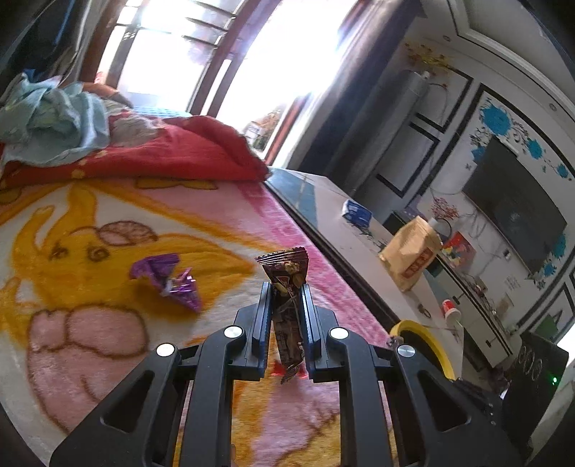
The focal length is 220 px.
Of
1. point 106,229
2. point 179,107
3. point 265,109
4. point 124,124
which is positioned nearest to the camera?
point 106,229

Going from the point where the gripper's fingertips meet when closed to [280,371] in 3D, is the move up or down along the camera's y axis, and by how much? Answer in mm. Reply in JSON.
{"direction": "down", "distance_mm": 95}

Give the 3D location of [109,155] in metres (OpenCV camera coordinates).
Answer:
(-0.285, -0.131, 0.253)

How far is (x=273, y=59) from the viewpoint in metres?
1.748

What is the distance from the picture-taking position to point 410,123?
1917 millimetres

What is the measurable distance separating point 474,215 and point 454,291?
79.8 cm

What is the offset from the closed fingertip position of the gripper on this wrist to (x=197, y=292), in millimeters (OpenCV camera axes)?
(-96, 26, 89)

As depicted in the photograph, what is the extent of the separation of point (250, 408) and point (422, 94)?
100.10 inches

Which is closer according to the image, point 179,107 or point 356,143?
point 179,107

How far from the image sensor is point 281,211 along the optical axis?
457 mm

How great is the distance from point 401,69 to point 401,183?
4.253 feet

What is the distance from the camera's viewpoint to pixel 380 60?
136.9cm

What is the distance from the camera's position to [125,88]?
32.78 inches

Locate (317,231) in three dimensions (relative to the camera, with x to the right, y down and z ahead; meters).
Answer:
(0.112, -0.016, 0.790)

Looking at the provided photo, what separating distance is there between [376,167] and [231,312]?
7.485 feet

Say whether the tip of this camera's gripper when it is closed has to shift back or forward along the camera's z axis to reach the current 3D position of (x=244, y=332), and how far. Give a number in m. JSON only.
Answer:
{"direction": "back", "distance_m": 0.053}

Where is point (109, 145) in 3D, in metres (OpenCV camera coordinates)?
(-0.317, -0.162, 0.274)

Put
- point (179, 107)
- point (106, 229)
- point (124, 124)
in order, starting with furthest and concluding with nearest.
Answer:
point (179, 107)
point (124, 124)
point (106, 229)

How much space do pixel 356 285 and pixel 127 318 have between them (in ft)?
2.180

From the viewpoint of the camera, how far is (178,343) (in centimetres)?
16.6

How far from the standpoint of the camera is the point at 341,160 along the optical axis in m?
2.148

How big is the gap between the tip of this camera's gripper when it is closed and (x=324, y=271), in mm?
246

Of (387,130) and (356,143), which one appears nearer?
(387,130)

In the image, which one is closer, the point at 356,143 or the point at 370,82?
the point at 370,82

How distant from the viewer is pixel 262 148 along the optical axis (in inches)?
106.37

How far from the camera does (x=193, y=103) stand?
3.857ft

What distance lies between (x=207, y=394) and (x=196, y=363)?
21 mm
